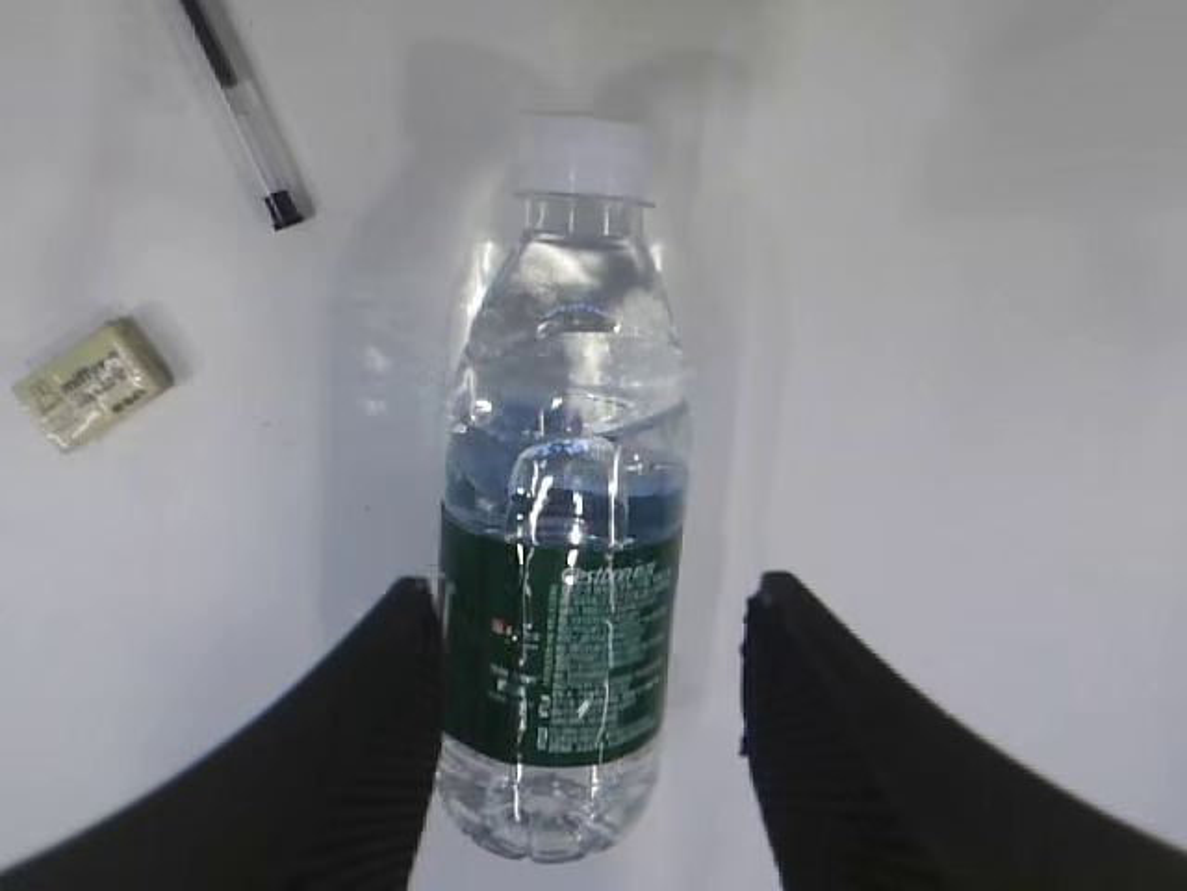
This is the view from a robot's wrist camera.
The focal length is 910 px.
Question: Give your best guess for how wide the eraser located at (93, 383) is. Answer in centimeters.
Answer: Maybe 2.2 centimeters.

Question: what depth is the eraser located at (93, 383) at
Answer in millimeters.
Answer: I'd say 237 millimeters.

